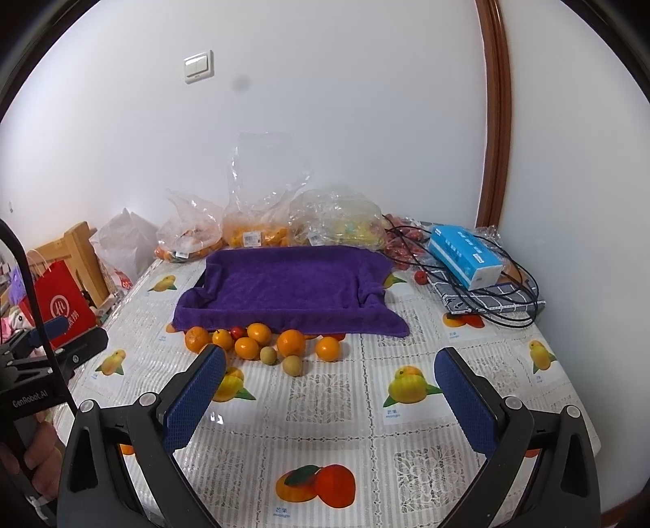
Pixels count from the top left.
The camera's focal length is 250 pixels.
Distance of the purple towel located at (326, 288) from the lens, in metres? Roughly 0.466 m.
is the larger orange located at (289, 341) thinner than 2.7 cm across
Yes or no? No.
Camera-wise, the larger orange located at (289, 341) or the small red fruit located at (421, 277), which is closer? The larger orange.
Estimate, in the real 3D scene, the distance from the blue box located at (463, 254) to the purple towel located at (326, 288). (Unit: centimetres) Roughly 27.2 cm.
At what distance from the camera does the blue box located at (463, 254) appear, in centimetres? Roughly 42.8 cm.
